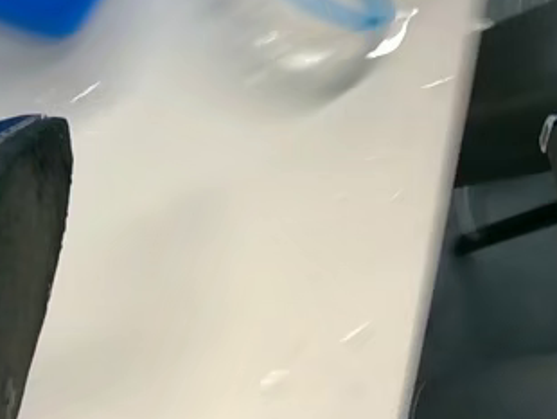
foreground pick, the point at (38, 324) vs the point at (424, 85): point at (38, 324)
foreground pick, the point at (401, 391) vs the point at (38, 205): point at (38, 205)
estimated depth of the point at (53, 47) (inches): 8.3
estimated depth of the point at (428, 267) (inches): 8.4
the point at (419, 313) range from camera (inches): 8.1
